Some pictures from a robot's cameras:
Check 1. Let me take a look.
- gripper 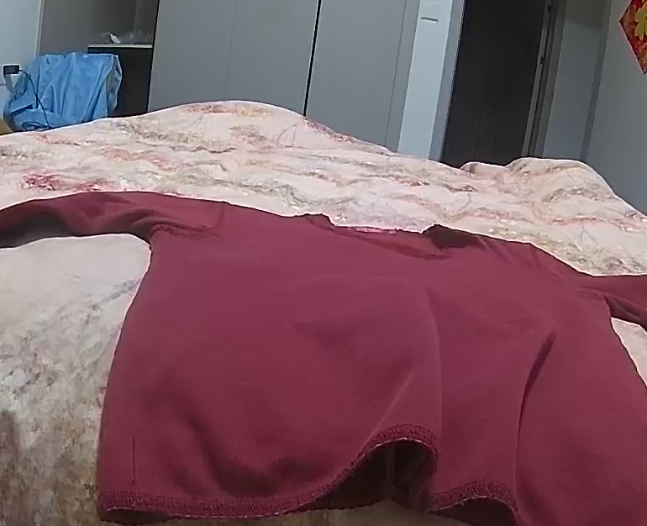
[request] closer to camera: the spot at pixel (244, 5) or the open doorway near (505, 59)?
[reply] The spot at pixel (244, 5).
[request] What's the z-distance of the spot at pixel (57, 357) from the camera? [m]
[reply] 0.34 m.
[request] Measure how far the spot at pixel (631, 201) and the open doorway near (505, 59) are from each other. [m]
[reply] 2.27 m.
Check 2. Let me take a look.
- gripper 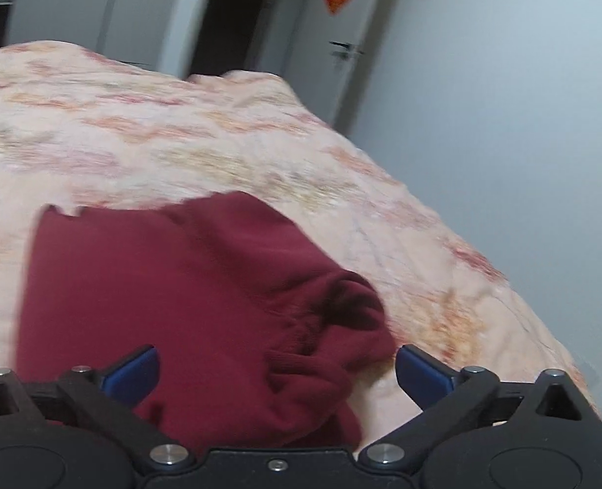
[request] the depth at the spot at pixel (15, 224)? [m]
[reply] 0.30 m.
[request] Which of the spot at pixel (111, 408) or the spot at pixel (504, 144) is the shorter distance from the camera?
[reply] The spot at pixel (111, 408).
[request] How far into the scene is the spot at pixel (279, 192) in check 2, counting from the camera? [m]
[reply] 0.56 m.
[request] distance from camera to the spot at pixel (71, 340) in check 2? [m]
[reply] 0.17 m.
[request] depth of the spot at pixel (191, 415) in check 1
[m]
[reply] 0.31 m.
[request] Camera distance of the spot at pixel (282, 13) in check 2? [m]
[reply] 3.55 m.
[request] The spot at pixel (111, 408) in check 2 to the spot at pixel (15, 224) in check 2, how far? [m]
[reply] 0.34 m.
